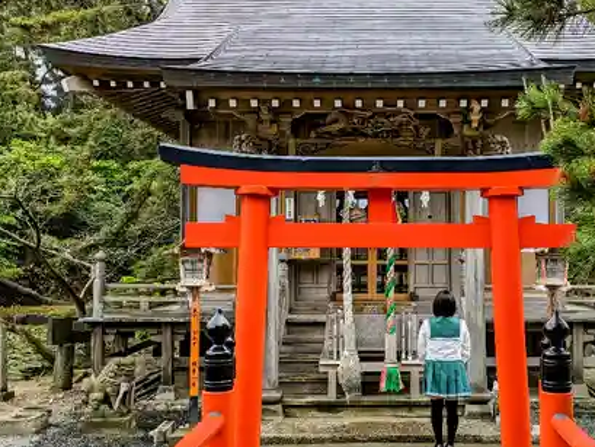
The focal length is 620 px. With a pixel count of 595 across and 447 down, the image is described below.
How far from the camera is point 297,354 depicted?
332 inches

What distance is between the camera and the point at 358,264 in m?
9.12

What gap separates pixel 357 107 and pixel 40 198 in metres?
8.23

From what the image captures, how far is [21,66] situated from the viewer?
76.2 feet

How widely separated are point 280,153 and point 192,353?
2.95 metres

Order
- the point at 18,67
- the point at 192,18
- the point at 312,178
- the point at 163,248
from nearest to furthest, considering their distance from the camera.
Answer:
the point at 312,178, the point at 192,18, the point at 163,248, the point at 18,67

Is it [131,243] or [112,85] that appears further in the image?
[131,243]

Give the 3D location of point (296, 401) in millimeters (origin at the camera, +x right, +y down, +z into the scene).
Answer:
(-2, 2119, 7455)

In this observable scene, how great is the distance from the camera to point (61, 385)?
1114 cm

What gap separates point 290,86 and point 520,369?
455 cm

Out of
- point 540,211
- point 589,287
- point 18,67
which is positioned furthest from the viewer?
point 18,67

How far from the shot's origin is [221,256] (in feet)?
29.9

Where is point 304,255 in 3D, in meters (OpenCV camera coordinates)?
(0.12, 0.44, 8.56)

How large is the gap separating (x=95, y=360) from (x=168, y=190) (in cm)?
650

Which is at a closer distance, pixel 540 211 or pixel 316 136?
pixel 540 211

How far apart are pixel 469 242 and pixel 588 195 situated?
1.42m

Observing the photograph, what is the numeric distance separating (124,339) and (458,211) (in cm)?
578

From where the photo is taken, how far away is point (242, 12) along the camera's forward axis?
10922mm

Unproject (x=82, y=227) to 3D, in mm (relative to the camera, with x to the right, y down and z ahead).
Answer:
(-6673, 148, 20691)

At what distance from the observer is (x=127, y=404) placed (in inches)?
325

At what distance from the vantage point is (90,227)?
18331 millimetres

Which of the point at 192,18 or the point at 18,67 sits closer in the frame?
the point at 192,18

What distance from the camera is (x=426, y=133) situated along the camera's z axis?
856 cm
